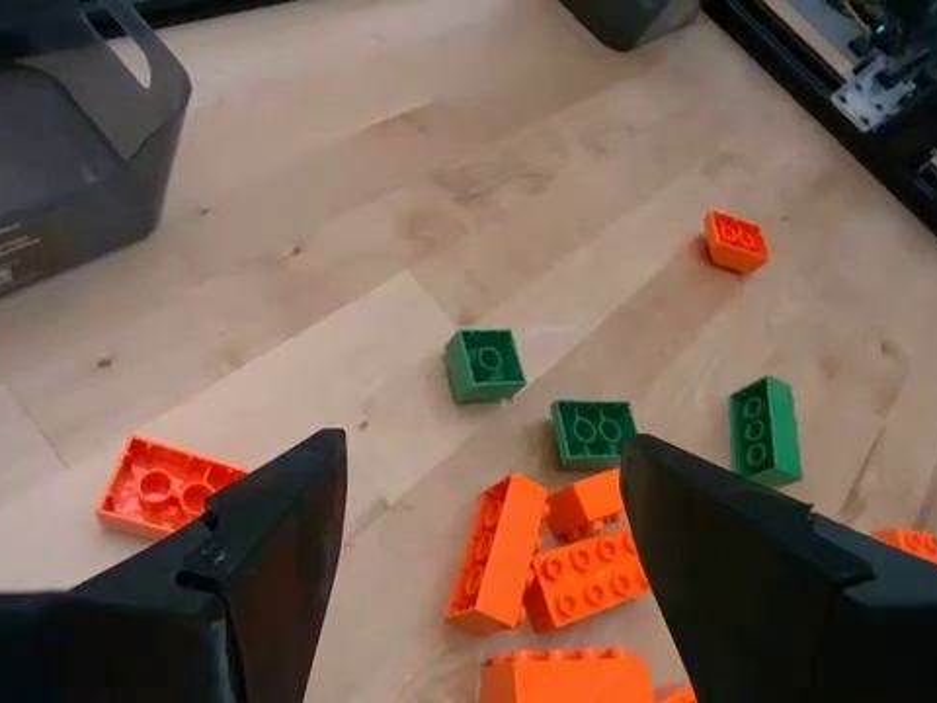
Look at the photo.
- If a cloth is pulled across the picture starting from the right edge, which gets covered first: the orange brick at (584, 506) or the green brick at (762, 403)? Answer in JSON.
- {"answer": "the green brick"}
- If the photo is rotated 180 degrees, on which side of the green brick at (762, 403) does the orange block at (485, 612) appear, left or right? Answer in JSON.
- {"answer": "right"}
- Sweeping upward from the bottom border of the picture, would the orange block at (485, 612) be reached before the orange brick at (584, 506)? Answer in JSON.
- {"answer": "yes"}
